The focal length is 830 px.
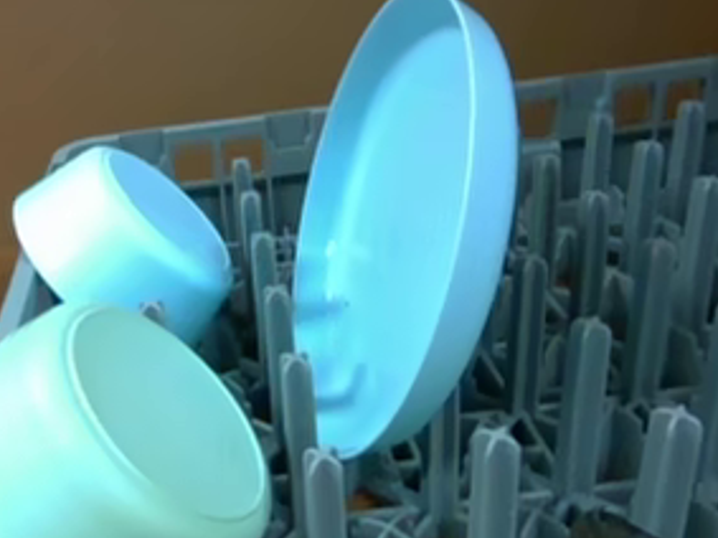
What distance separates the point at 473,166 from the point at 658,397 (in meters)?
0.198

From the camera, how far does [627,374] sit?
1.324 feet

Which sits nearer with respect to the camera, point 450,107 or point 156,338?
point 156,338

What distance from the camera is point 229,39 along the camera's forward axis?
0.565 m

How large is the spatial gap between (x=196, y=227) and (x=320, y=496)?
19.4 centimetres

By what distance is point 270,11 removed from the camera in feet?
1.843

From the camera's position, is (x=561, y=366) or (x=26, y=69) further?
(x=26, y=69)

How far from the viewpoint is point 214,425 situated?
27.9 centimetres

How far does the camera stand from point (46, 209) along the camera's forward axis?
0.365 metres

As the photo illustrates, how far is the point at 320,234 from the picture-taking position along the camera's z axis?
419 mm

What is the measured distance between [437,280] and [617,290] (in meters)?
0.215

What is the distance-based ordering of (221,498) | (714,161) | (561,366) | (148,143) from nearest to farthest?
(221,498)
(561,366)
(148,143)
(714,161)

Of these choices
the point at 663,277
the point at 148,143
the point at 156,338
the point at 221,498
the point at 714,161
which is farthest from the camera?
the point at 714,161

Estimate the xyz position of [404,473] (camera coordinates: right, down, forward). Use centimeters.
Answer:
(1.7, 8.7, 36.6)

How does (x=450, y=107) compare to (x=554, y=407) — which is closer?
(x=450, y=107)

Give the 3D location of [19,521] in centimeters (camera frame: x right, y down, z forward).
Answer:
(-9.3, 7.0, 21.5)

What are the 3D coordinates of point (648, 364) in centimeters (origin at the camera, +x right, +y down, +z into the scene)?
(12.3, 4.2, 39.9)

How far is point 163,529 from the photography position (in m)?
0.225

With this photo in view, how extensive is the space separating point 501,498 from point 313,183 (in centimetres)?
19.7

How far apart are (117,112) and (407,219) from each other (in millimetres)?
296

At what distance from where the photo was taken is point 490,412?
0.400m

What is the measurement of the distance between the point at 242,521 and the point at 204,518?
19mm

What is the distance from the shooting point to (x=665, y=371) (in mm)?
426
